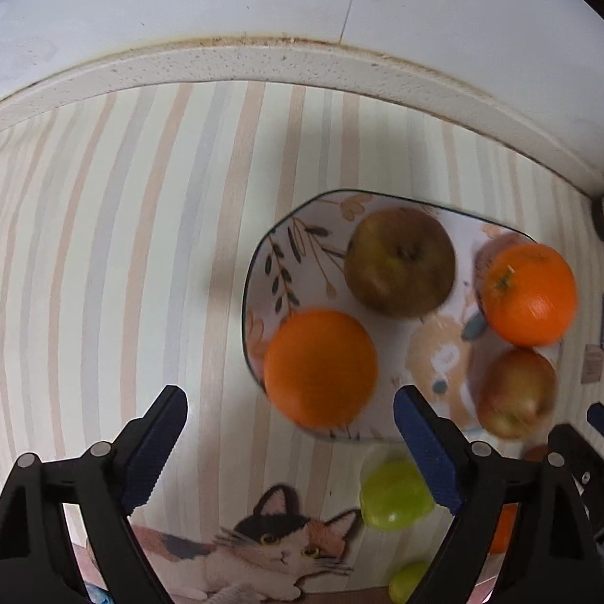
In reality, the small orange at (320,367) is 5.9 centimetres wide.
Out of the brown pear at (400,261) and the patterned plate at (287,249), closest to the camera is the brown pear.
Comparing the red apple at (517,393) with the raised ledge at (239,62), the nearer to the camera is the red apple.
